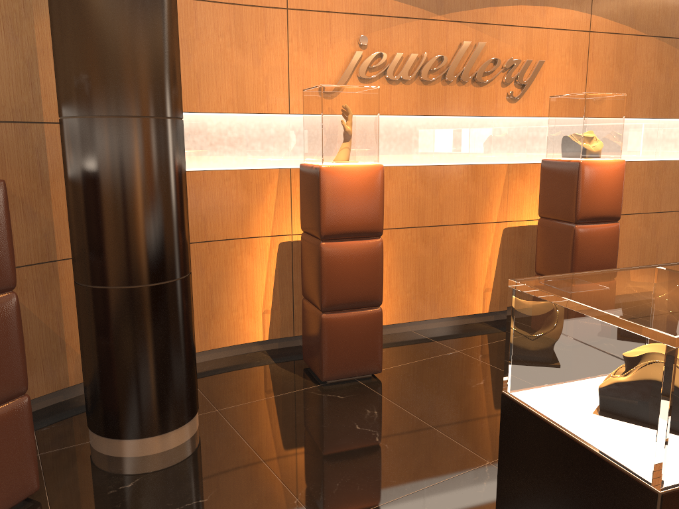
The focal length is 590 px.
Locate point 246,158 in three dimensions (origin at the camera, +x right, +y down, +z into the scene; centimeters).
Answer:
(-69, -71, 435)

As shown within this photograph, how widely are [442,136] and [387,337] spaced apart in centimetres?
176

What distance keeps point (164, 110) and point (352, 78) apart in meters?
1.98

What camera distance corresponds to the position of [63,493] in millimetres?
2813

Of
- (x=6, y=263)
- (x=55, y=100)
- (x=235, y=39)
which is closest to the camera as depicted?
(x=6, y=263)

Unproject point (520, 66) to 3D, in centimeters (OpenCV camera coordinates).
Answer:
(156, -161, 504)

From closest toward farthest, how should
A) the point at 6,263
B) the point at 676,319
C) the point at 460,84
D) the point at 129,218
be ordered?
the point at 676,319 → the point at 6,263 → the point at 129,218 → the point at 460,84

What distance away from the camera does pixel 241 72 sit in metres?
4.22

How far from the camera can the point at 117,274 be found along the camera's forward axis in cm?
294

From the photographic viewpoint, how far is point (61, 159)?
3578 mm

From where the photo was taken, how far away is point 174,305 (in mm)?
3121

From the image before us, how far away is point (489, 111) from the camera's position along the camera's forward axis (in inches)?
197

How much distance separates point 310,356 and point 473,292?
1833mm

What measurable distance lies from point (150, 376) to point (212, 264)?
139cm

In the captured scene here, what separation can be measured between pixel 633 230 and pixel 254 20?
4128 mm

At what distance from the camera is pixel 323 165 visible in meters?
3.77

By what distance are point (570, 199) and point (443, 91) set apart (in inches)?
52.6

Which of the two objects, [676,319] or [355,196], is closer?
[676,319]

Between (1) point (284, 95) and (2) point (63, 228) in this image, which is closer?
(2) point (63, 228)

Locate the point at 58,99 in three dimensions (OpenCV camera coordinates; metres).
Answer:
(-1.39, -0.77, 2.91)

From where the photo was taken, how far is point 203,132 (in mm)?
4162

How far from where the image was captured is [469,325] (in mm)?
5336

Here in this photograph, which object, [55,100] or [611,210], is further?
[611,210]
